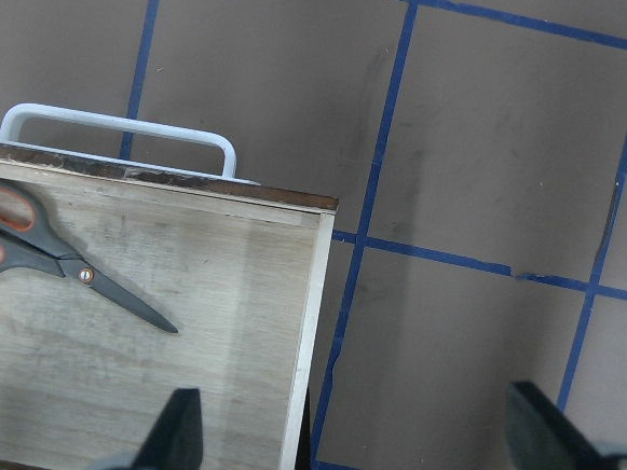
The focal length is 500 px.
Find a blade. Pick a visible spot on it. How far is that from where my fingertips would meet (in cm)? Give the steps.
Where the fingertips would meet: at (350, 393), depth ≈ 16.0 cm
Blade: at (100, 284), depth ≈ 37.5 cm
Forward = object depth - fingertip depth = 37.5 - 16.0 = 21.5 cm
Right of the fingertips ≈ -17.1 cm
Down from the fingertips ≈ -0.5 cm
Total distance = √(forward² + right² + down²) = √(21.5² + (-17.1)² + (-0.5)²) = 27.5 cm
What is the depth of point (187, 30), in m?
0.48
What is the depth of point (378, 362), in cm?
50.3
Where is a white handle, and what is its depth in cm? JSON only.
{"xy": [19, 113], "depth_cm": 34.9}
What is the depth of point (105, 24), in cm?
47.6
